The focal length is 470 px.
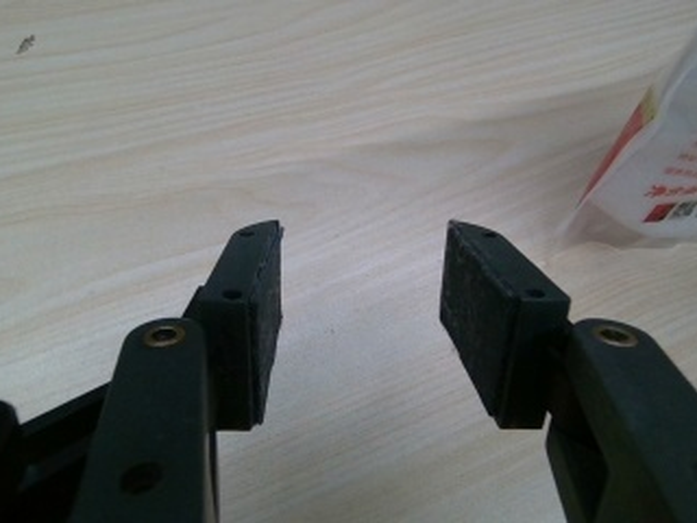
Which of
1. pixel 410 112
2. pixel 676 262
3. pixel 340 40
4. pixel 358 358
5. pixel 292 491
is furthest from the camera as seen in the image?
pixel 340 40

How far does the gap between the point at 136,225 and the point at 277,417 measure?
0.09 meters

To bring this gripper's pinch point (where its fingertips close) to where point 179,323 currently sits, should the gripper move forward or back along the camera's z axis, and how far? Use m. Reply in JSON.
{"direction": "back", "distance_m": 0.036}

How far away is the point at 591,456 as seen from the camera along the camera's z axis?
71 mm

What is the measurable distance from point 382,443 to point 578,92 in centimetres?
20.3

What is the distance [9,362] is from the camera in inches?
5.41

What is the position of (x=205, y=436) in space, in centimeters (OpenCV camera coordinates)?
(-1.7, 2.1, 5.6)

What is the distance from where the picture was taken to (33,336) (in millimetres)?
143

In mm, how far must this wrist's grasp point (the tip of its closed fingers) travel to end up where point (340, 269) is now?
57

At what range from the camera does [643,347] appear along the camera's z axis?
0.236 ft

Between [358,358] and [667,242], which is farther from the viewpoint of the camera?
[667,242]

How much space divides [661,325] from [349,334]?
109 millimetres

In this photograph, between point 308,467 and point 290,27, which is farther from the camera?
point 290,27

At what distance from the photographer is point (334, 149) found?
0.20 metres

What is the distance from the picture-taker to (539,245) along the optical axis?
183 mm

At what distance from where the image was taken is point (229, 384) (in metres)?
0.08

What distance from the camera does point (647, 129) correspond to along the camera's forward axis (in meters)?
0.13

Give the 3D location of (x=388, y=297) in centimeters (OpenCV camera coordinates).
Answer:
(1.4, 1.2, 16.3)

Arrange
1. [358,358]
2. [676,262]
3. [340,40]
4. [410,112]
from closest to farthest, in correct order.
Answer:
[358,358]
[676,262]
[410,112]
[340,40]

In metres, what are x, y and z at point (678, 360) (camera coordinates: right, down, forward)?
(0.109, 0.033, 0.159)

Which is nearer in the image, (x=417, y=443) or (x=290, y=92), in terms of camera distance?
(x=417, y=443)

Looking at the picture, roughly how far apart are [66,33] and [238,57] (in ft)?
0.29

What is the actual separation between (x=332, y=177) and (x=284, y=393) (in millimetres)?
91

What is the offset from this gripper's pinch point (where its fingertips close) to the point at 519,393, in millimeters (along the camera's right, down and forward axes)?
(24, 21, -27)

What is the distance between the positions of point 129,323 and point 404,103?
0.505 ft

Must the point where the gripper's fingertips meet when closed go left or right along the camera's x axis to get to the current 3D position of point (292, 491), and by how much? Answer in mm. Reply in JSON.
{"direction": "left", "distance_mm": 21}

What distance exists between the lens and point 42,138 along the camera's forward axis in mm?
190
